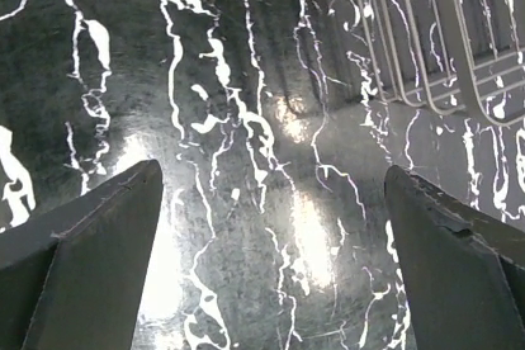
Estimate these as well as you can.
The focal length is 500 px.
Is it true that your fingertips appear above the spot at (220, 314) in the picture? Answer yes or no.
yes
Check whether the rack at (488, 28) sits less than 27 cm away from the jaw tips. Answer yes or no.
no
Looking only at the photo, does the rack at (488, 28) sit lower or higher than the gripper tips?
higher
